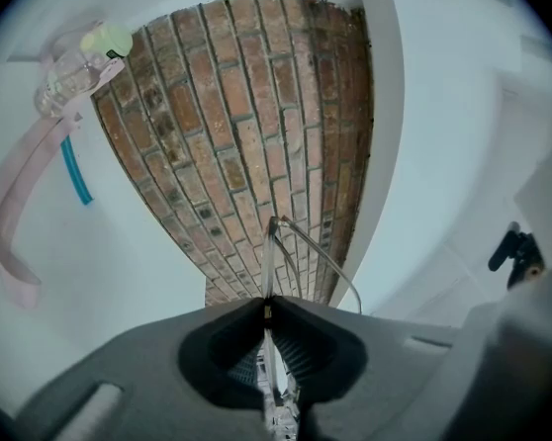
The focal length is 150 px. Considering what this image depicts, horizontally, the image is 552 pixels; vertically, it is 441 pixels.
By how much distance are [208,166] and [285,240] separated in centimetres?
38.9

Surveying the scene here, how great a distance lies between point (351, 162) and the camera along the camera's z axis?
1.495 ft

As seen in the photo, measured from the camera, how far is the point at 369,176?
0.435 meters

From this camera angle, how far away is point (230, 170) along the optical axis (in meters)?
0.365

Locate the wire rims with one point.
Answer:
(270, 257)

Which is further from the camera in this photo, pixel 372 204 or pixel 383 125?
pixel 372 204

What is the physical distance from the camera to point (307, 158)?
40.8 centimetres

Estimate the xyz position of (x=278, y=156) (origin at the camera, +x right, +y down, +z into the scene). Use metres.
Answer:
(0.007, -0.170, 0.382)

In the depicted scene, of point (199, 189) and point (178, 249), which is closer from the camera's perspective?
point (199, 189)

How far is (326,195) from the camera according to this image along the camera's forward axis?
511 millimetres

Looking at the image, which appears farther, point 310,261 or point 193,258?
point 310,261

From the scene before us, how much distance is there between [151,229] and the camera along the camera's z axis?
344 millimetres

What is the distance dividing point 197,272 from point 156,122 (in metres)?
0.520

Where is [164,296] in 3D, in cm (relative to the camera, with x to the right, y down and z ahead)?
(-30.5, 20.8, 32.3)

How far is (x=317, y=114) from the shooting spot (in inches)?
13.34

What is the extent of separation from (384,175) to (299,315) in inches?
17.92

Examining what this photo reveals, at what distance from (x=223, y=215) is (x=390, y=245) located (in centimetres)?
68.5

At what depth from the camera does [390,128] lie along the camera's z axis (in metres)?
0.288
